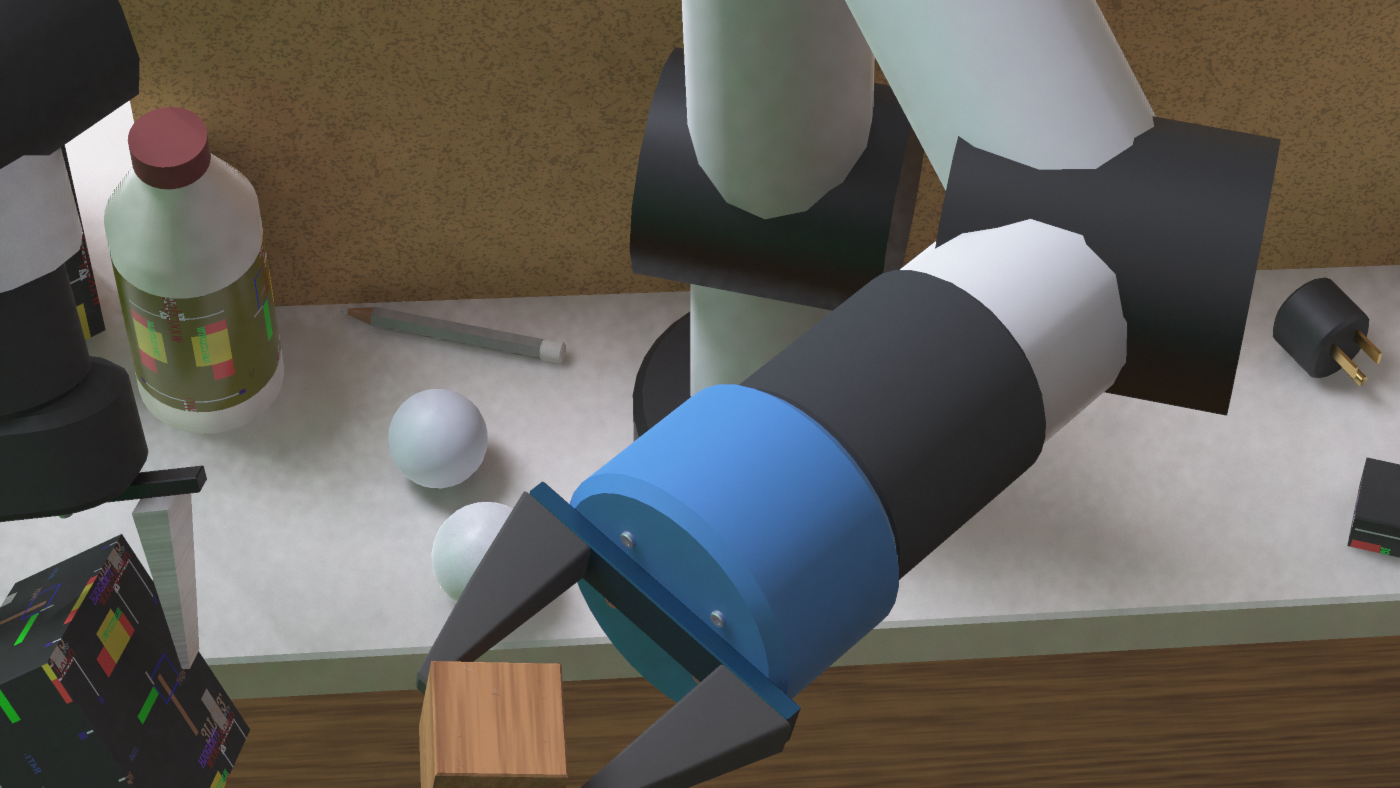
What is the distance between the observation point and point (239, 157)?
1404 mm

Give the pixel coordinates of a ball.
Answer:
(438, 438)

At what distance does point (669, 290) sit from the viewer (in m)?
1.486

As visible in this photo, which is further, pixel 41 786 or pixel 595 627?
pixel 595 627

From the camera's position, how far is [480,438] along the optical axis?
1407 millimetres

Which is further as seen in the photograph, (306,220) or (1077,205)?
(306,220)

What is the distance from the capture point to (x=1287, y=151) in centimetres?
143.2

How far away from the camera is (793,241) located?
1267mm

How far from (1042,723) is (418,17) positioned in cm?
120.0

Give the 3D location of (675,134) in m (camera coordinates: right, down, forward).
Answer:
(-0.009, -0.093, 1.269)

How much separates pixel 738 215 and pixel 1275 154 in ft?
0.882

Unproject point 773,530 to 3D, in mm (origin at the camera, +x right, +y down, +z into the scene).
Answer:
(20, 37, 949)

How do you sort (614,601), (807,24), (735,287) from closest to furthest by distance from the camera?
(614,601), (807,24), (735,287)

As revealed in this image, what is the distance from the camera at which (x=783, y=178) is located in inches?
48.98

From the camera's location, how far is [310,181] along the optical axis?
1418 millimetres

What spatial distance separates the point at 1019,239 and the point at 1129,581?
39.4 centimetres

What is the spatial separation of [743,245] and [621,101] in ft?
0.453

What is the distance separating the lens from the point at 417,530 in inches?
55.69

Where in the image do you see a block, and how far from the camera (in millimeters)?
(493, 726), 924 millimeters
